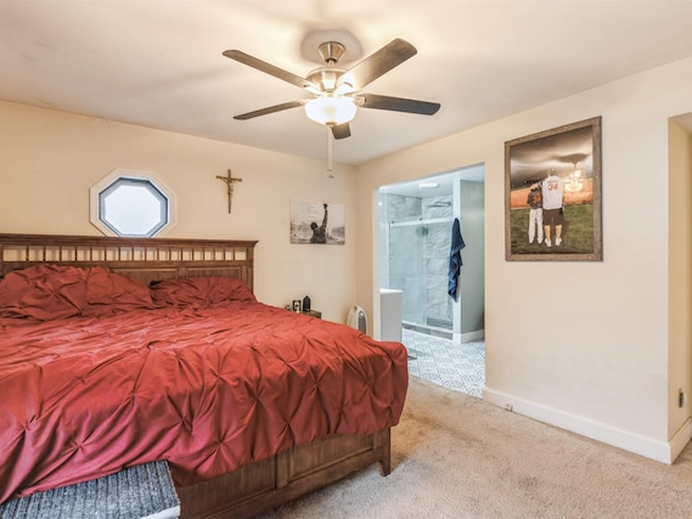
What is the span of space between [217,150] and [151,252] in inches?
47.9

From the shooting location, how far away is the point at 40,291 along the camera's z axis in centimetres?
254

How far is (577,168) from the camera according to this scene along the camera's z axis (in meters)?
2.62

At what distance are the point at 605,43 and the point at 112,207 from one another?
3797mm

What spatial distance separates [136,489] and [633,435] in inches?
111

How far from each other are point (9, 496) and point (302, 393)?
3.37ft

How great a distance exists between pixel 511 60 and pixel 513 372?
233cm

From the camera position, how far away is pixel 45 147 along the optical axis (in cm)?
296

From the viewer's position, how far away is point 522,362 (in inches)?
118

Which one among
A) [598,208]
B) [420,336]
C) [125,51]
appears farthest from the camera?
[420,336]

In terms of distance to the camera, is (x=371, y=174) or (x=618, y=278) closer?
(x=618, y=278)

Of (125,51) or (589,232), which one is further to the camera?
(589,232)

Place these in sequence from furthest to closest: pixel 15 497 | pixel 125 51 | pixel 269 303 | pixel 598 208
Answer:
pixel 269 303, pixel 598 208, pixel 125 51, pixel 15 497

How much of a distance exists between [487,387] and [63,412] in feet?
9.99

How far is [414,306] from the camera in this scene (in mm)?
6318

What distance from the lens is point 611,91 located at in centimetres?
247

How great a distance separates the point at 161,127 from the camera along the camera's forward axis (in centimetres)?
336

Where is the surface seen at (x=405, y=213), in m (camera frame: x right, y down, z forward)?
(1.07, -0.83, 6.58)

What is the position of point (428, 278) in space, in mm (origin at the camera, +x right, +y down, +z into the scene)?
(1363, 321, 6050)

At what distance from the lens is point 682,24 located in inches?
73.1

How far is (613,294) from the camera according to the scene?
2.47m

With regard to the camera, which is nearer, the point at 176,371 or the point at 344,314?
the point at 176,371

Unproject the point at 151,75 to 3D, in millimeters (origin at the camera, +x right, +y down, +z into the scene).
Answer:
(-1274, -1202, 2394)
